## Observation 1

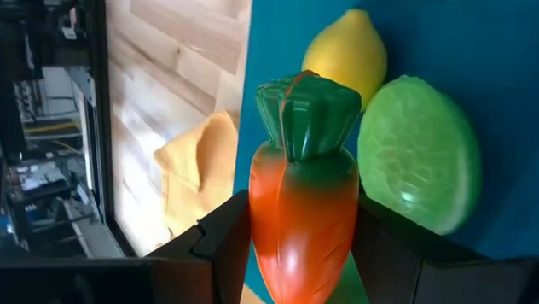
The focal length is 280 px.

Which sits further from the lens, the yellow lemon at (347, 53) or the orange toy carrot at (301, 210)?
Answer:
yellow lemon
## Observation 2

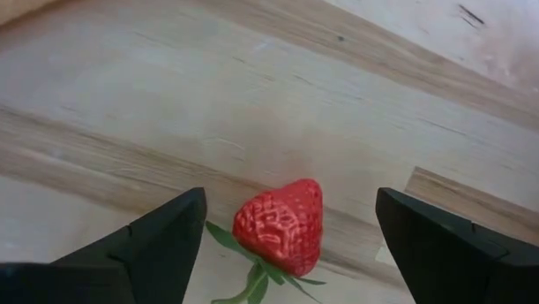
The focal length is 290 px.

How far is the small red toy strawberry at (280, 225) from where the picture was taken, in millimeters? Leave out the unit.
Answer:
86
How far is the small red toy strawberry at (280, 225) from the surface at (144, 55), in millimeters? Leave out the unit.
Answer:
74
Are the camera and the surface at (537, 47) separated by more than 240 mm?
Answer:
no
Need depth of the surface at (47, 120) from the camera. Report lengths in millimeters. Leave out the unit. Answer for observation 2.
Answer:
100
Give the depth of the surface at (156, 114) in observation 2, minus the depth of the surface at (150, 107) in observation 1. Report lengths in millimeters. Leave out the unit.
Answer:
-270
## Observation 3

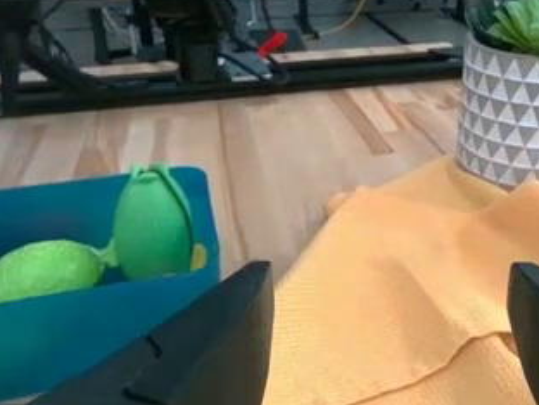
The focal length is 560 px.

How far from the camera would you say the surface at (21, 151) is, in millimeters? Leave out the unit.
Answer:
607
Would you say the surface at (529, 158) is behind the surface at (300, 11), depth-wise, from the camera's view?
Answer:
no
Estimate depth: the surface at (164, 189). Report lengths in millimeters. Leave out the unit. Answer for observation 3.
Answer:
346
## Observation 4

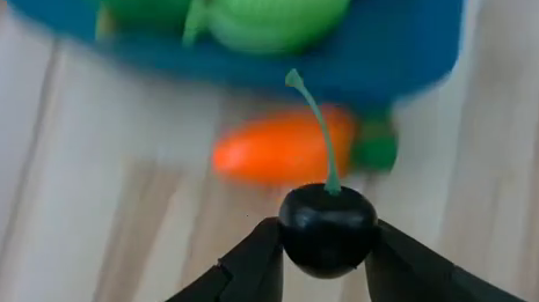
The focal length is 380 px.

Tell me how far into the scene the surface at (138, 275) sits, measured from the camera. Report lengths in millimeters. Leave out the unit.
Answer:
241
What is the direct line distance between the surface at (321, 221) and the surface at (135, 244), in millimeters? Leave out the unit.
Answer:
191
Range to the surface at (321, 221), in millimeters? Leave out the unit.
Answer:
86
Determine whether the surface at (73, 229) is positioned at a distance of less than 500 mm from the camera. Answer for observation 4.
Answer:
yes
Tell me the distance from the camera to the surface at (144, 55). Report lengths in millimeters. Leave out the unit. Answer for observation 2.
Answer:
100
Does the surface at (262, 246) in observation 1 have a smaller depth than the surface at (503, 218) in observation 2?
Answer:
yes
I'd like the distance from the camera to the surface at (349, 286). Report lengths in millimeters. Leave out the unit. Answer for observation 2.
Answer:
124
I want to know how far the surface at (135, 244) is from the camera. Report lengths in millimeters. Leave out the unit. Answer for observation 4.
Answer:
244
